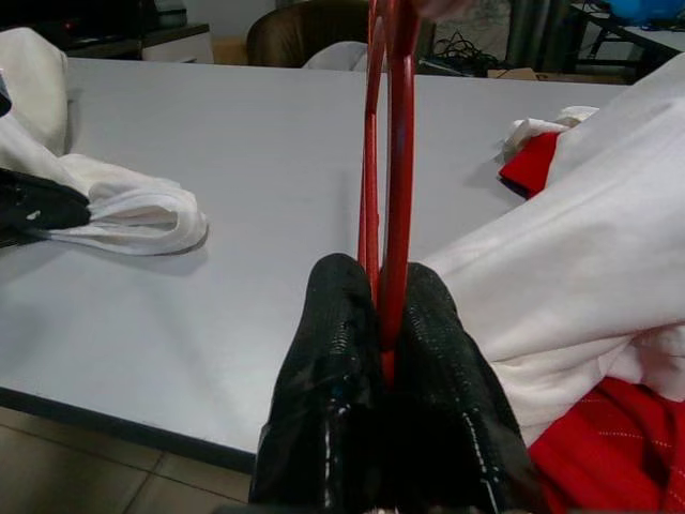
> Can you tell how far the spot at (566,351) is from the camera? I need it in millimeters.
It's roughly 160 mm from the lens.
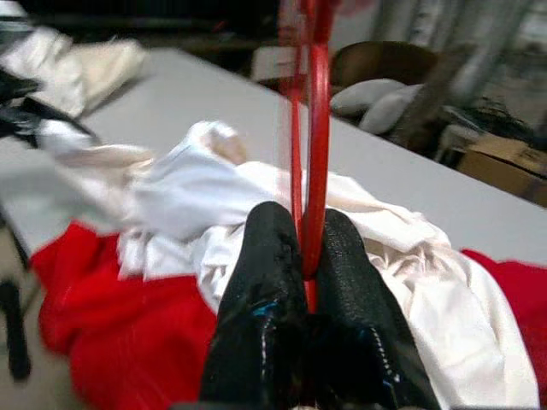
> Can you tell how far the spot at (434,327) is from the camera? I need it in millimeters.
It's roughly 207 mm from the lens.
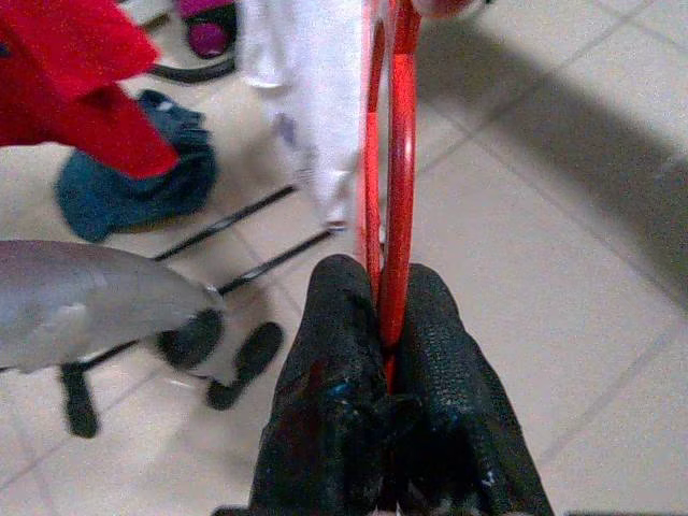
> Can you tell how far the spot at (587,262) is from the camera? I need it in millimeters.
It's roughly 835 mm from the lens.
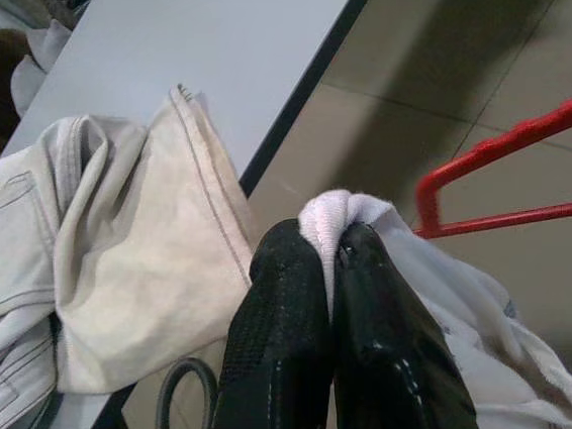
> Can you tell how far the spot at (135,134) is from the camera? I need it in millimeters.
It's roughly 374 mm from the lens.
